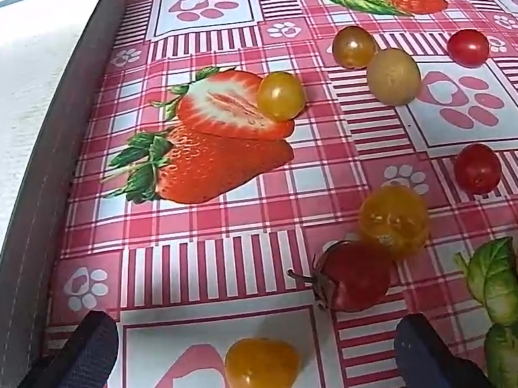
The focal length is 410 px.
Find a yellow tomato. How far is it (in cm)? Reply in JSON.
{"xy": [261, 369], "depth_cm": 10.6}
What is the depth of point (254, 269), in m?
0.14
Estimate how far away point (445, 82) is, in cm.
18.9
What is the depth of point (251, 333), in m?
0.13
